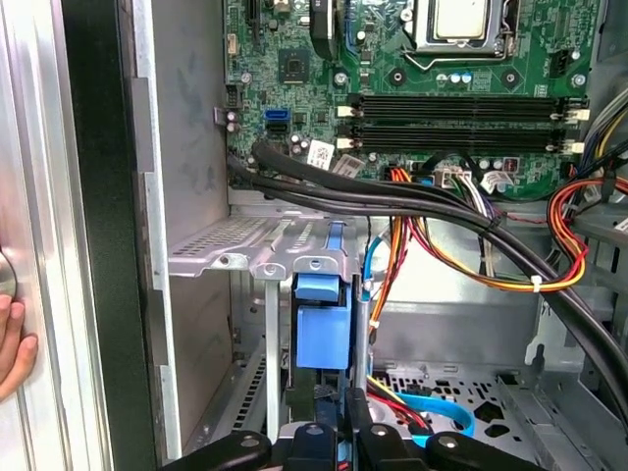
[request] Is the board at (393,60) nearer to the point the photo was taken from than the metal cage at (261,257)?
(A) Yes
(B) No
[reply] B
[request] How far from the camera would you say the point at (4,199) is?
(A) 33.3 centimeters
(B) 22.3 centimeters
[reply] A
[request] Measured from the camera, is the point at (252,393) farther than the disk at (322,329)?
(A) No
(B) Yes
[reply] B
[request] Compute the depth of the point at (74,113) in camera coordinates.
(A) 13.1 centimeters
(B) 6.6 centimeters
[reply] A
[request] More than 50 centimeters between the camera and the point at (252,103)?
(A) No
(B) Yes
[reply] A
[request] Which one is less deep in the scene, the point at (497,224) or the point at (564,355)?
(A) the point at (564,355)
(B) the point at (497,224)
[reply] B
